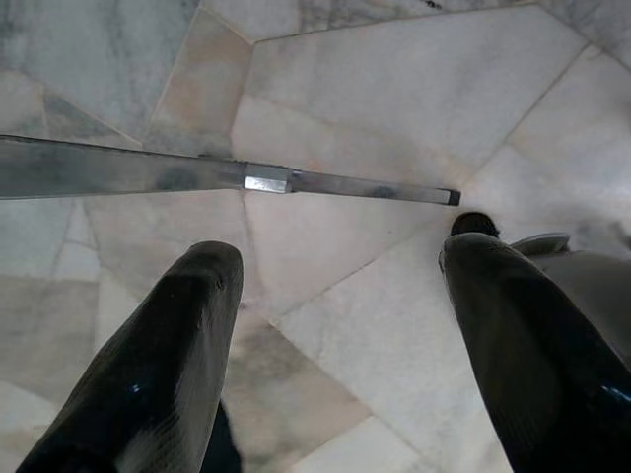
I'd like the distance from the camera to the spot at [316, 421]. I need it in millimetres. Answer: Its depth is about 709 mm.
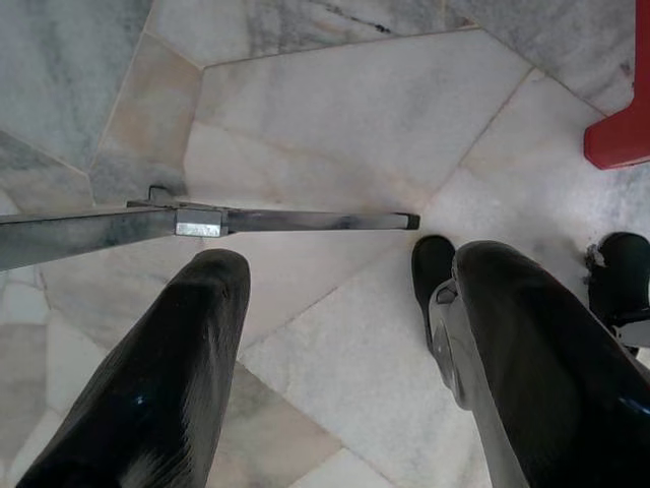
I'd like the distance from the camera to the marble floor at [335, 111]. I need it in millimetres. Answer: Its depth is about 620 mm.
